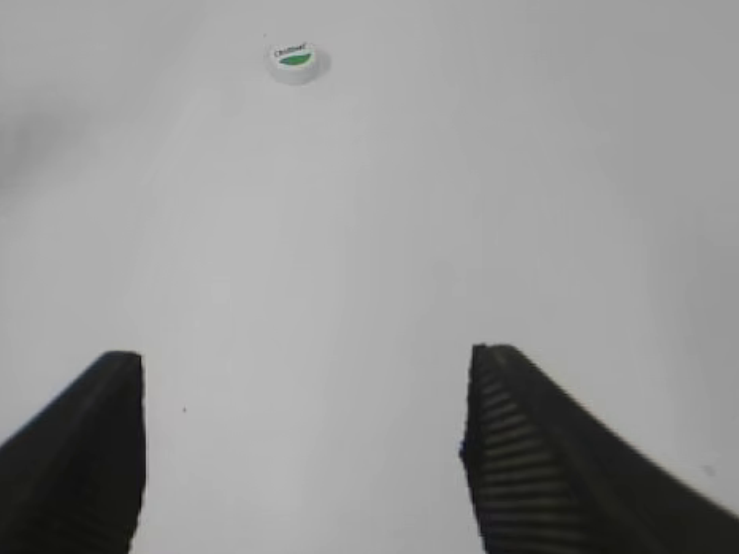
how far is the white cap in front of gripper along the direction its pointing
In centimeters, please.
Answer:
~38.0cm
